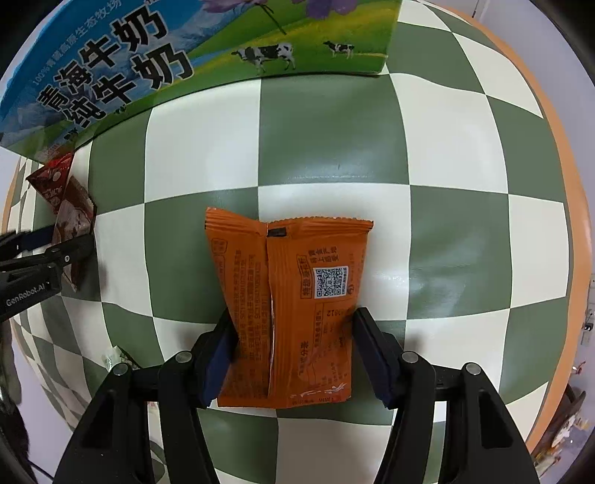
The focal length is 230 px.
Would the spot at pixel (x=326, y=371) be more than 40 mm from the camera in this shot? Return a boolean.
true
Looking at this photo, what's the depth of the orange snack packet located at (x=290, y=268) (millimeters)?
91 mm, roughly.
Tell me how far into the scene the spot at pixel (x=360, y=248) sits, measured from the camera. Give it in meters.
Roughly 0.094 m from the viewpoint.
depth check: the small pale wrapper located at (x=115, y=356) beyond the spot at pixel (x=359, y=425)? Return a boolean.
true
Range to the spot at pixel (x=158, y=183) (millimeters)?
118 mm from the camera.
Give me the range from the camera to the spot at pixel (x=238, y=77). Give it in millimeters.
Looks like 104 mm.
